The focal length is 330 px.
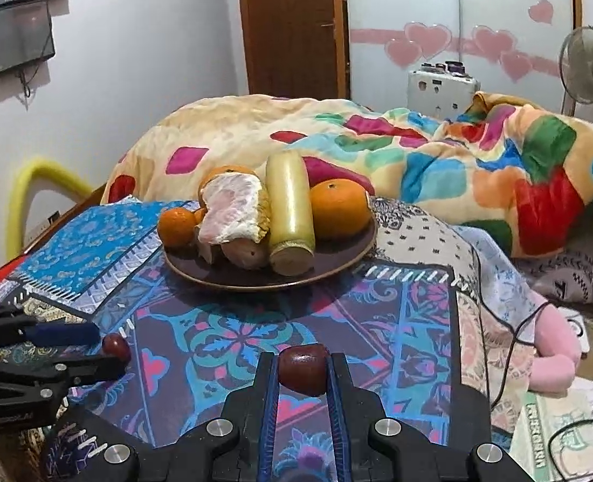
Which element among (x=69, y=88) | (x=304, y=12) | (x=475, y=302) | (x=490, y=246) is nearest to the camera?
(x=475, y=302)

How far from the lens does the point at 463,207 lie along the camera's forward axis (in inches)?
19.32

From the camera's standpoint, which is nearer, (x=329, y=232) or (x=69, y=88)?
(x=329, y=232)

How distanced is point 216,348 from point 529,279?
52.5 cm

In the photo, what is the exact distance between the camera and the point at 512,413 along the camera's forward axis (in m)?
0.29

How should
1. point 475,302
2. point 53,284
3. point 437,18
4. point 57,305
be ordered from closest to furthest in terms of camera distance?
point 475,302 → point 57,305 → point 53,284 → point 437,18

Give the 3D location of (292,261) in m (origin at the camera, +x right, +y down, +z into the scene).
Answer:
(-0.003, 0.015, 0.244)

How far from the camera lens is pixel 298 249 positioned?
23.7 cm

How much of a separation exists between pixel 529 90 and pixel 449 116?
0.70 m

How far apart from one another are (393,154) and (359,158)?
0.07 metres

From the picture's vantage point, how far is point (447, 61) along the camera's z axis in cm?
151.0

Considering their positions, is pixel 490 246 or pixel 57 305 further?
pixel 490 246

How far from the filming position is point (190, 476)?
0.174 feet

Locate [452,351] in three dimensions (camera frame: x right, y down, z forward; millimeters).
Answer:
(99, 67, 186)

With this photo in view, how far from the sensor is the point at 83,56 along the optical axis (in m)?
1.18

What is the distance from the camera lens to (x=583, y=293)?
16.89 inches

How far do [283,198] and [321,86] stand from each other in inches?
101.72

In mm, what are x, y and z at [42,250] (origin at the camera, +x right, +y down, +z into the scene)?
(-347, 1, 361)

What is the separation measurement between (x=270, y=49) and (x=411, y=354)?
2858 millimetres

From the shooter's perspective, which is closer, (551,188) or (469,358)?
(469,358)

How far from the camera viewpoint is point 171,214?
0.912 ft

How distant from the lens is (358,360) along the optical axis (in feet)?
0.63

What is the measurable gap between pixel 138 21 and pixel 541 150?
1997mm
